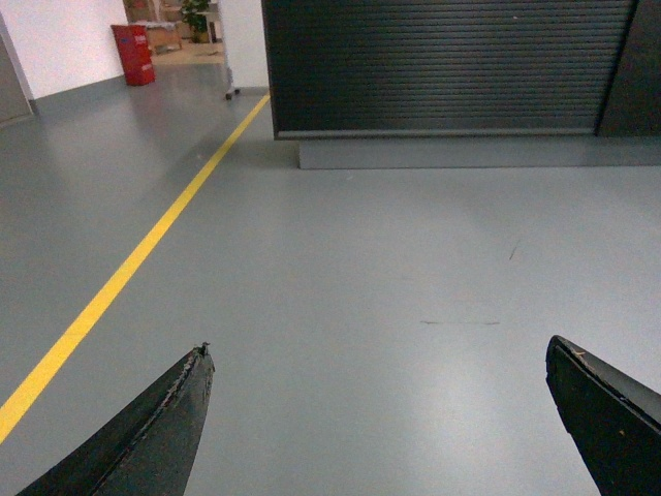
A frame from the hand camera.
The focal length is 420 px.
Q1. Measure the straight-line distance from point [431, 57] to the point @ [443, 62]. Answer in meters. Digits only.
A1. 0.05

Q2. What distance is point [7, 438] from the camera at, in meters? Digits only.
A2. 0.74

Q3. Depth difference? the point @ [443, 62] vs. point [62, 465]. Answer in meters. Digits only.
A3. 1.50

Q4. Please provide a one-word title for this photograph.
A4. Floor

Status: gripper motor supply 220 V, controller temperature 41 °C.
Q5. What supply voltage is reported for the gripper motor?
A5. 220 V

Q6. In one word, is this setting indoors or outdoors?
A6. Indoors

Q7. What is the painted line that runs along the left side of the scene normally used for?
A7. It is normally used to mark the boundary of a walkway or work area.

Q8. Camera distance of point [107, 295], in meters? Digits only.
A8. 1.11

